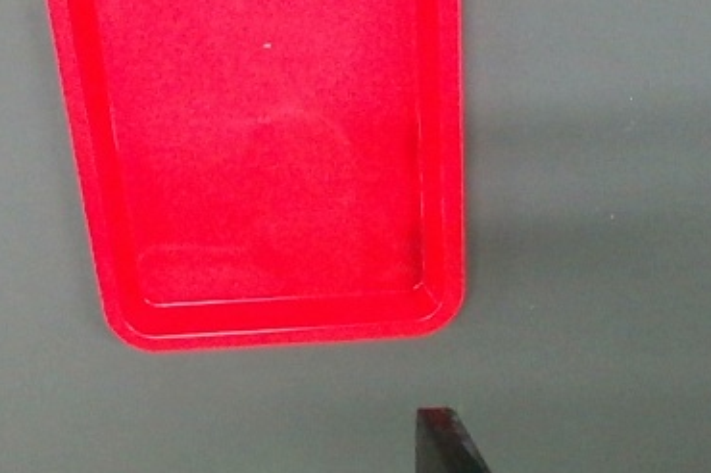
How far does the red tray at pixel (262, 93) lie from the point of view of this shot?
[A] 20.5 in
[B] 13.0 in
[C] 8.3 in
[A] 20.5 in
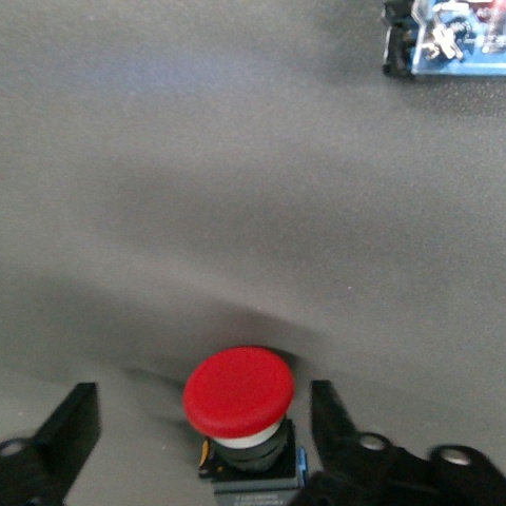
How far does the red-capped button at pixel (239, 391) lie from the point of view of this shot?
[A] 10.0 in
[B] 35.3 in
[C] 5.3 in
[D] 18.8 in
[C] 5.3 in
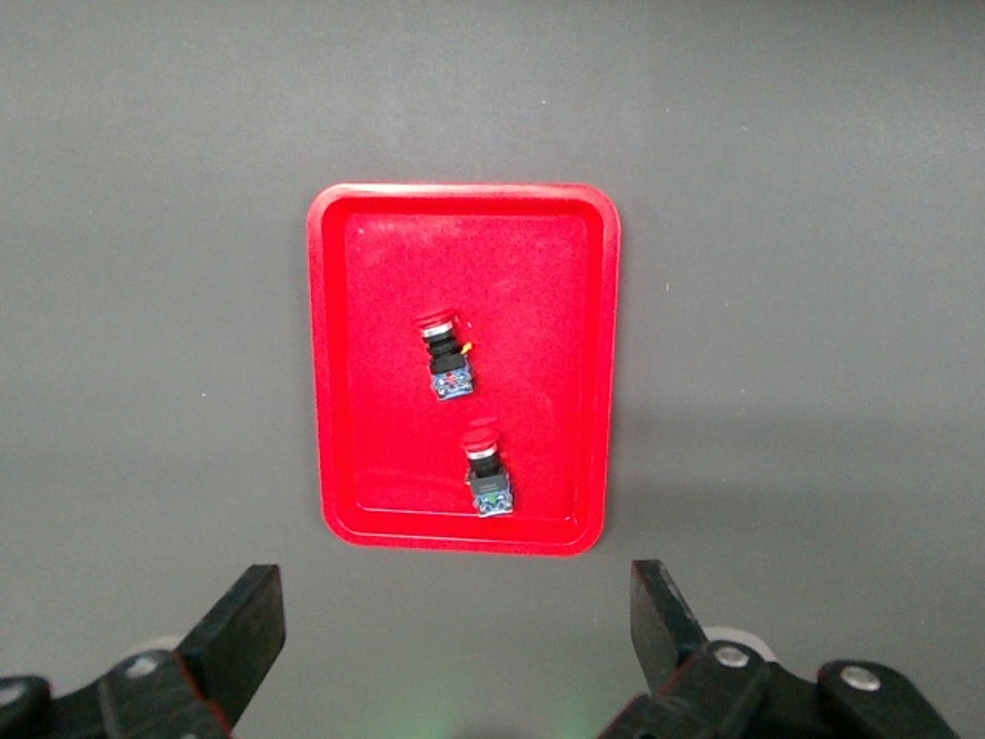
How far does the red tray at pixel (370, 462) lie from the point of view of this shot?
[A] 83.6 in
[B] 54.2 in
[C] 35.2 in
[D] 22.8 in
[D] 22.8 in
